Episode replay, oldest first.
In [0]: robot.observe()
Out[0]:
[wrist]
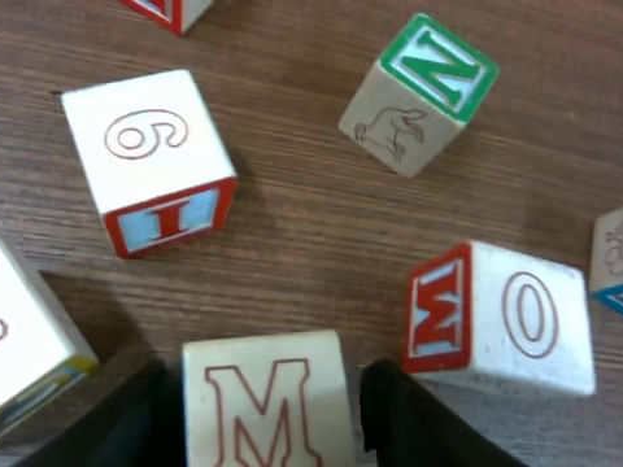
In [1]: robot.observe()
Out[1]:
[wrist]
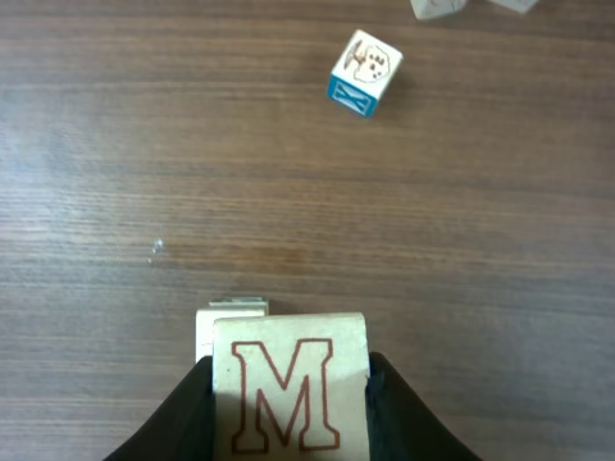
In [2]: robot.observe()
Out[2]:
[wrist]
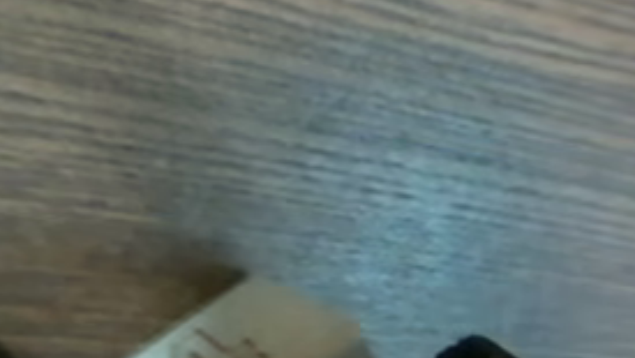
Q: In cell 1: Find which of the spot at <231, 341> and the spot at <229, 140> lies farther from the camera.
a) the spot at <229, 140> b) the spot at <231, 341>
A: a
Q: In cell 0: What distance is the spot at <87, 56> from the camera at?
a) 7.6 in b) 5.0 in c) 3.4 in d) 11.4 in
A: b
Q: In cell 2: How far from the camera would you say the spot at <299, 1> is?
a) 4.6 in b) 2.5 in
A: a
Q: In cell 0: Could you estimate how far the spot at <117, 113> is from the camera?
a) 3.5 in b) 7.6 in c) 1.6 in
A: a
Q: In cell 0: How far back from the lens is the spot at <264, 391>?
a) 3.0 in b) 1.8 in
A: a
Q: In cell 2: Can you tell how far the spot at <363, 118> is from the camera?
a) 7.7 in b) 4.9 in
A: b
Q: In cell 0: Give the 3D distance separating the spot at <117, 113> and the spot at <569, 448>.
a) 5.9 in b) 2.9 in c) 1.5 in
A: a
